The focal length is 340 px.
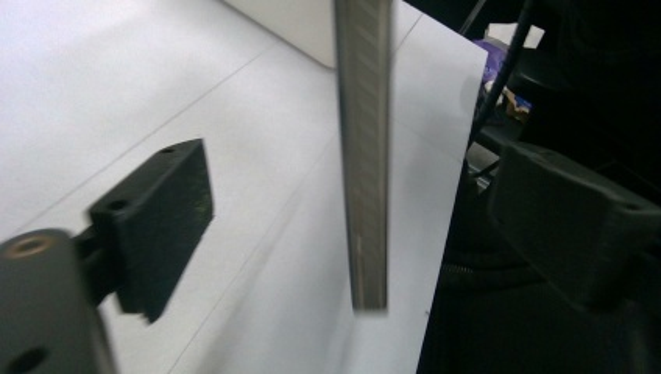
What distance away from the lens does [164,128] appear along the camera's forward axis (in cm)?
21.1

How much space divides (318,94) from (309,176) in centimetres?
8.9

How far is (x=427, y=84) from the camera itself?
0.363m

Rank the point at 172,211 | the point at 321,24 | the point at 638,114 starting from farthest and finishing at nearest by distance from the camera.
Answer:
the point at 638,114 > the point at 321,24 > the point at 172,211

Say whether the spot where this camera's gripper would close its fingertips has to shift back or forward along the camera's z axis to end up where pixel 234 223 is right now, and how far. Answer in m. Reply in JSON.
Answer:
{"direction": "forward", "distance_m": 0.085}

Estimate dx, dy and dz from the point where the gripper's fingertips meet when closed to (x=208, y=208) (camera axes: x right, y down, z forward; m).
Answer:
(-0.043, 0.011, -0.002)

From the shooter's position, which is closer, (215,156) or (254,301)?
(254,301)

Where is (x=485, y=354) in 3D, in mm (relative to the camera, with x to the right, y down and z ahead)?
(93, 100, 201)

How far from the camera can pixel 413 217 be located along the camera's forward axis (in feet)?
0.808

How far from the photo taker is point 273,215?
0.204 m

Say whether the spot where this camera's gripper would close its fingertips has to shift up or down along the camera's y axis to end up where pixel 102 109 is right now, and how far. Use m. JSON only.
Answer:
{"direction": "up", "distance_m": 0.042}

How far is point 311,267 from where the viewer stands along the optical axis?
0.195m

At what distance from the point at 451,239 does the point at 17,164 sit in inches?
10.54

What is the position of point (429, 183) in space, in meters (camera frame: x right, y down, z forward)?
(0.080, -0.003, 0.274)

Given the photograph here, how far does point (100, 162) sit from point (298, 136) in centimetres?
12.3

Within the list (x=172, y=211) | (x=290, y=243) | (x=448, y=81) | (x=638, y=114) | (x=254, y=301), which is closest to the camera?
(x=172, y=211)

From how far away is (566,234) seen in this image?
2.80 inches

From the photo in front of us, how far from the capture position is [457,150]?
31.4cm

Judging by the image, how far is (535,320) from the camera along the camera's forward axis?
201 mm

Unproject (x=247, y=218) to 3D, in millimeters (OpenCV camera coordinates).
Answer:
(-49, 18, 197)

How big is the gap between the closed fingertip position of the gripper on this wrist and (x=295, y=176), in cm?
12.3

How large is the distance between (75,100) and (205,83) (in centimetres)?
7.9

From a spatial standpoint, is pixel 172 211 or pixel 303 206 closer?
pixel 172 211

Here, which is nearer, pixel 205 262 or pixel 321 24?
pixel 205 262

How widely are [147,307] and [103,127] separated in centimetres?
16.5

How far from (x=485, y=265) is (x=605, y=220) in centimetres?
18.4

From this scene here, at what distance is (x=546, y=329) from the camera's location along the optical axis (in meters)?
0.196
